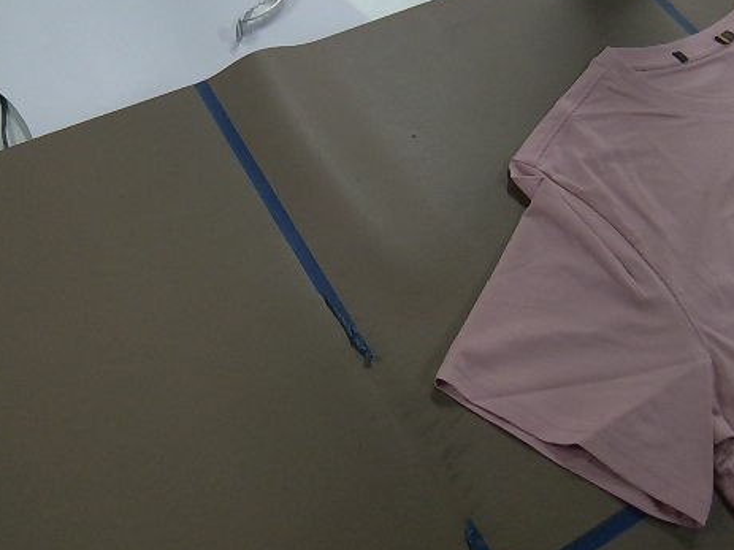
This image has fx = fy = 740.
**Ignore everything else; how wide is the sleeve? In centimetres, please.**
15.5 cm

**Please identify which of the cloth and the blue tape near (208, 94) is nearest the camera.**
the cloth

